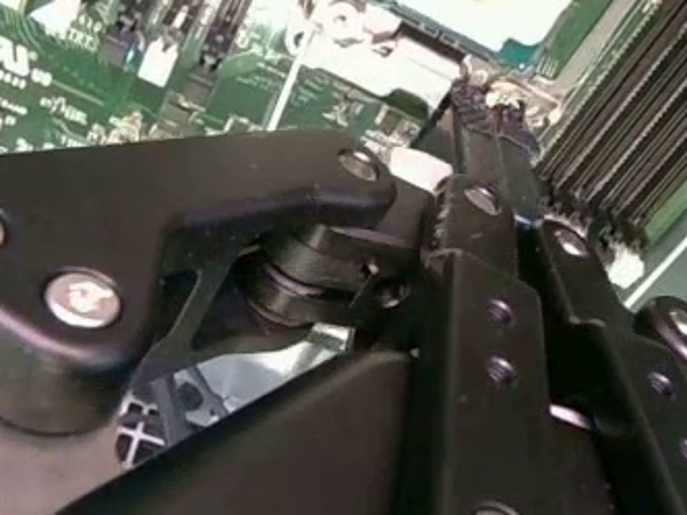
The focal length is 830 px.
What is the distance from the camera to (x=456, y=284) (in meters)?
0.09

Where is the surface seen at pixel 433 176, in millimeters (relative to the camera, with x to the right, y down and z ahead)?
(16, -15, 147)

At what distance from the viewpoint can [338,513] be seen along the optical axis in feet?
0.22

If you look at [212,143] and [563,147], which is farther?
[563,147]

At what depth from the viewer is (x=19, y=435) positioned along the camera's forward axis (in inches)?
2.76

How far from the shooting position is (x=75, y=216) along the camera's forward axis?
0.262 feet

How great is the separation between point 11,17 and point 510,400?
0.577 ft

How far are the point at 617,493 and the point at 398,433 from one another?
0.083ft

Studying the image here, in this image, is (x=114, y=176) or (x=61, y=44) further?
(x=61, y=44)

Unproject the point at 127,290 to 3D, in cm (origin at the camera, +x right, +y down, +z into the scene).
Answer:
(-1.9, 0.3, 7.5)

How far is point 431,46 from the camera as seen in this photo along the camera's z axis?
0.20 metres

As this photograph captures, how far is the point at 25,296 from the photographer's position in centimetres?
6.9

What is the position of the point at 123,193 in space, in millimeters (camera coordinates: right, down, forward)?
(-22, -7, 86)

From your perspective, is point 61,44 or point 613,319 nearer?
point 613,319

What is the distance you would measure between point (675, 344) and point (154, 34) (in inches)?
5.40

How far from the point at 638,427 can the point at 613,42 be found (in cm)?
13.7

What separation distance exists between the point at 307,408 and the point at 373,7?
13.8cm

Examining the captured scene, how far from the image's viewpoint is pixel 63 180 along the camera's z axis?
0.271 feet

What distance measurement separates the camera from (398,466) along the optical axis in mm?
74

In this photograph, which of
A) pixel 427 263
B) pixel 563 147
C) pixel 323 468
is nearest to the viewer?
pixel 323 468

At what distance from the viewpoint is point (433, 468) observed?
0.07 meters

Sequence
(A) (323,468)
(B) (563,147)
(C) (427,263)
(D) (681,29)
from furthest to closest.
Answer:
(B) (563,147) > (D) (681,29) > (C) (427,263) > (A) (323,468)

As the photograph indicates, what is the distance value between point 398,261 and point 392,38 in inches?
3.96
